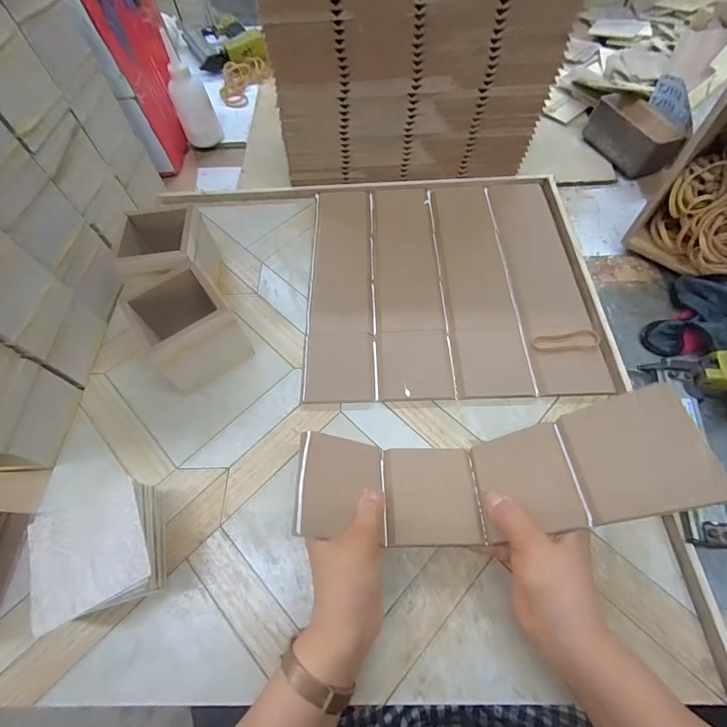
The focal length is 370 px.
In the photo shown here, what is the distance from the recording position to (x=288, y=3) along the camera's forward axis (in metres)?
0.384

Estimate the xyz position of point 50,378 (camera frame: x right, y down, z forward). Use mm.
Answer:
(-328, 15, 391)

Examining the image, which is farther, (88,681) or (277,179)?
(277,179)

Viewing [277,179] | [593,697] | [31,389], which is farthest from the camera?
[277,179]

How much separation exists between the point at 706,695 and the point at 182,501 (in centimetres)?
46.3

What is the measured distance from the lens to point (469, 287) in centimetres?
47.7

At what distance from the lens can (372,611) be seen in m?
0.271

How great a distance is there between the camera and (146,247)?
0.476 metres

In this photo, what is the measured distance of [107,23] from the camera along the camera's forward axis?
0.471 meters

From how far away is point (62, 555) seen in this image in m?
0.299

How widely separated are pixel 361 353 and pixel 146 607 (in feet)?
1.025

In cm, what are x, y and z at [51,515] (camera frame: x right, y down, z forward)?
(-26.4, 12.9, 31.6)

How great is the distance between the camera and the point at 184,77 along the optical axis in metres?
0.577

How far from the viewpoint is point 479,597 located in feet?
1.057

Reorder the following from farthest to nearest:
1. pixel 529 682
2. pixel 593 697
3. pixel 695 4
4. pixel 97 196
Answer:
pixel 695 4, pixel 97 196, pixel 529 682, pixel 593 697

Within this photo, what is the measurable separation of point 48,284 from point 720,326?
0.718m

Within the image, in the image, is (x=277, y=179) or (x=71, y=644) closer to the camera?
(x=71, y=644)

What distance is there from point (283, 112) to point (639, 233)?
0.487 metres

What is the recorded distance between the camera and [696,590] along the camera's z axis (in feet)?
1.019

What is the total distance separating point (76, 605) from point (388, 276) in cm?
44.2

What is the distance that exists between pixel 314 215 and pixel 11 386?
40.8cm

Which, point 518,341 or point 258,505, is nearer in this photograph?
point 258,505

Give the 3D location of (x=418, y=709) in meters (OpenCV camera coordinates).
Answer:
(0.057, 0.362, 0.390)
